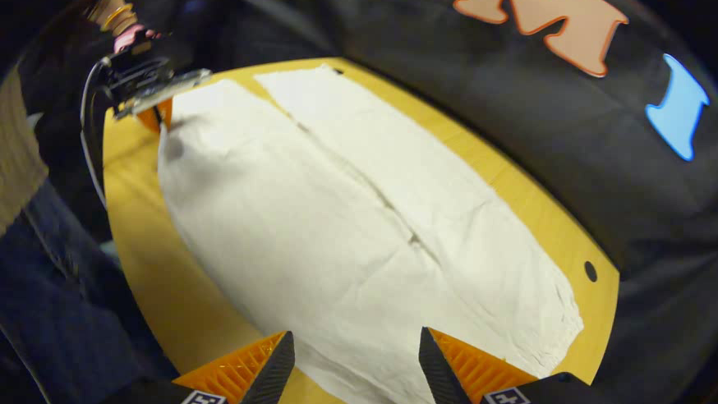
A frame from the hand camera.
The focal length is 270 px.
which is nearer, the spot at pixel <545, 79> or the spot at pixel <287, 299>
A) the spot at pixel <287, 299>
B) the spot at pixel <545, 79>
A
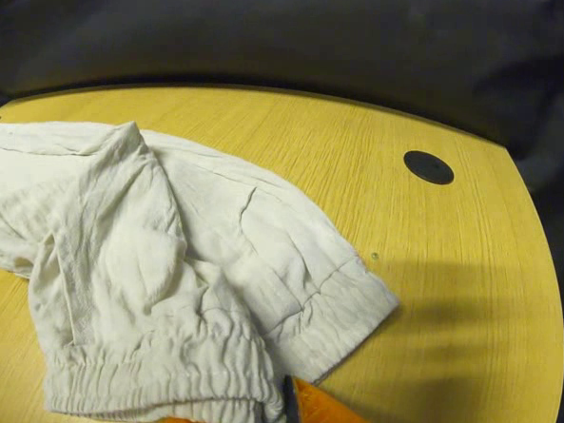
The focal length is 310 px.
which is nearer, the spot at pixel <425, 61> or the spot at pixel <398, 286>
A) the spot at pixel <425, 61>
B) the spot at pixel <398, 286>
B
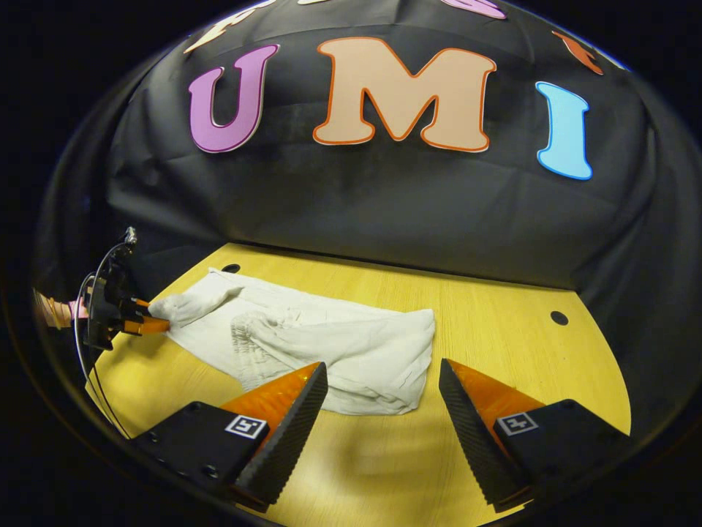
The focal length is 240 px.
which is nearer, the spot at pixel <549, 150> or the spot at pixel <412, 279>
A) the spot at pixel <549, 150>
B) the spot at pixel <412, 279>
A
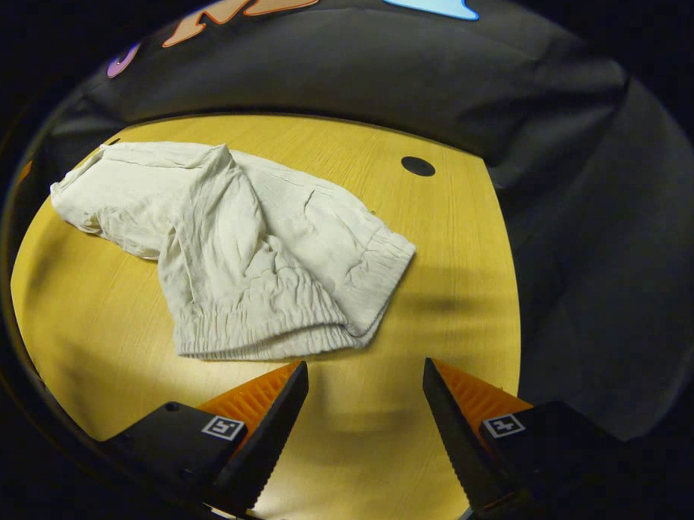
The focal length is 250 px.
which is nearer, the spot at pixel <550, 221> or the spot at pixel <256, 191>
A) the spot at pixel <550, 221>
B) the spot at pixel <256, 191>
B
